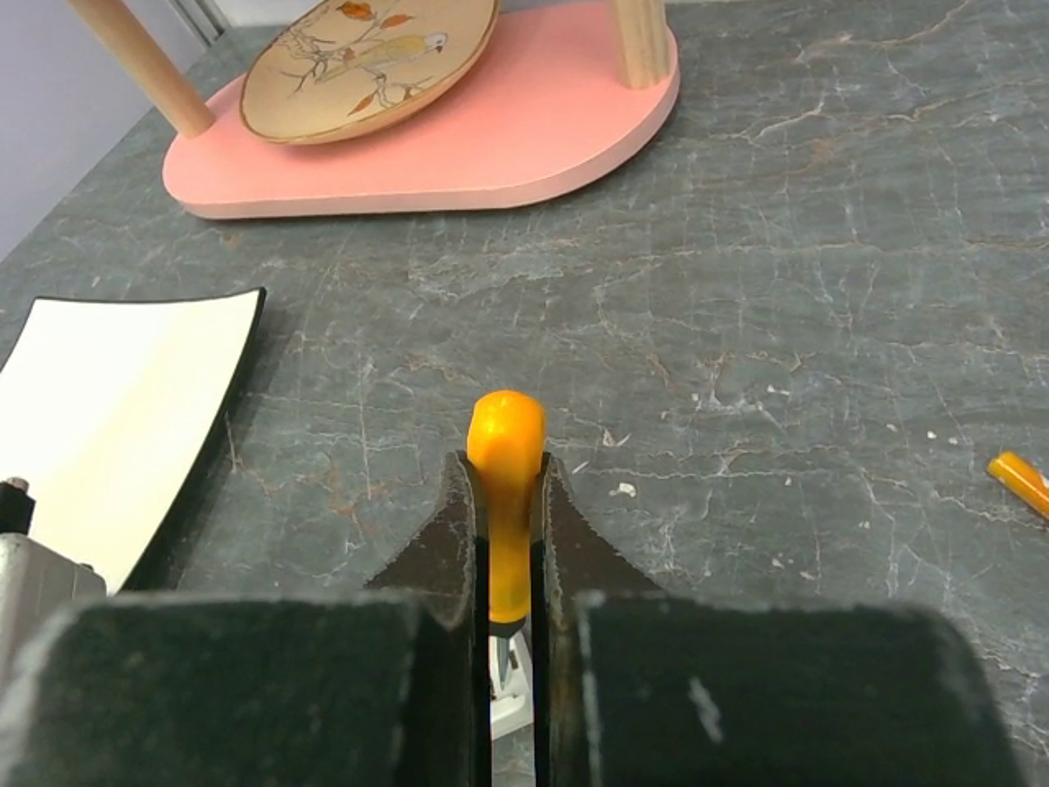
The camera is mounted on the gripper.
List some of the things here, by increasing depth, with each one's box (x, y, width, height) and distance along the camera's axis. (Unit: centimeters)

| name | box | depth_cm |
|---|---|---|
| orange handle | [467, 390, 77, 233] | 12.7 |
| orange handle | [988, 451, 61, 67] | 21.6 |
| white plastic part | [488, 633, 46, 108] | 22.3 |
| white board | [0, 290, 266, 304] | 38.2 |
| orange handle | [67, 0, 148, 138] | 42.7 |
| decorative bird plate | [241, 0, 257, 144] | 45.4 |
| white board | [0, 0, 207, 261] | 62.2 |

